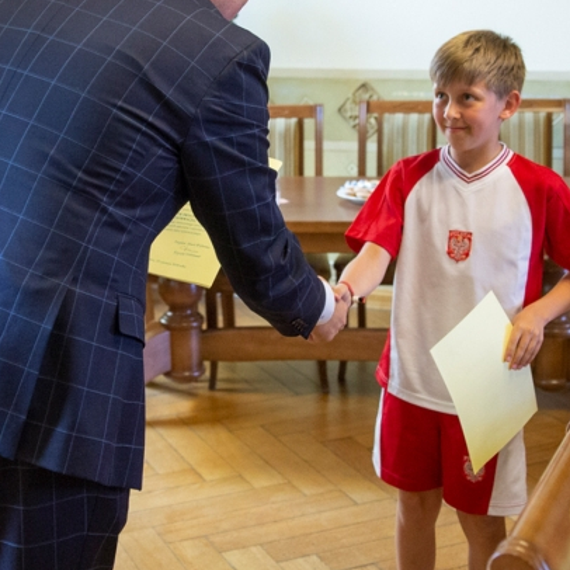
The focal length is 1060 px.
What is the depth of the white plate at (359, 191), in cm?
356.1
